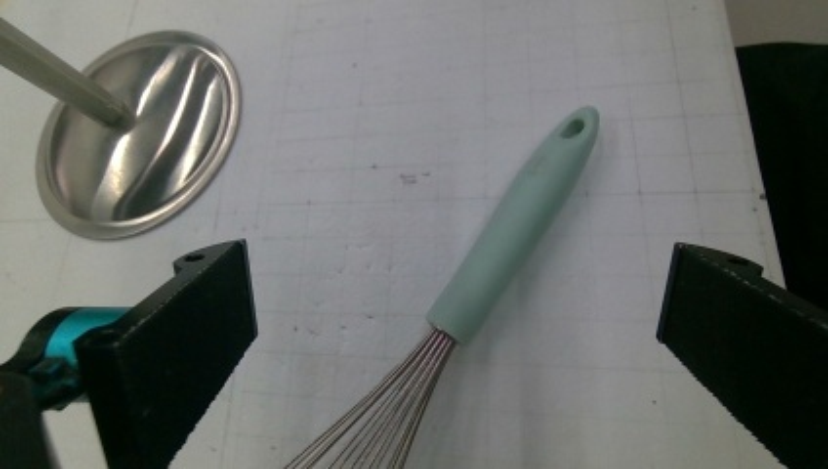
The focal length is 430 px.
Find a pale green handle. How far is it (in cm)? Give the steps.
Location: (543, 180)
Opposite edges: (498, 207), (541, 235)
Size in the image = √((541 − 498)² + (235 − 207)²) = 51 px
Physical size ≈ 2.2 cm
Distance = focal length × physical size ÷ size in the image = 430 × 2.2 ÷ 51 = 18.5 cm
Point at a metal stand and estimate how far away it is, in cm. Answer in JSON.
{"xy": [141, 124], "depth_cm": 25.9}
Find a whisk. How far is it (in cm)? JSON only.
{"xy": [370, 438], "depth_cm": 19.0}
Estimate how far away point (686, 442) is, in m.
0.167
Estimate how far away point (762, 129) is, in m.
0.270
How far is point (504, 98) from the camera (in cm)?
22.5
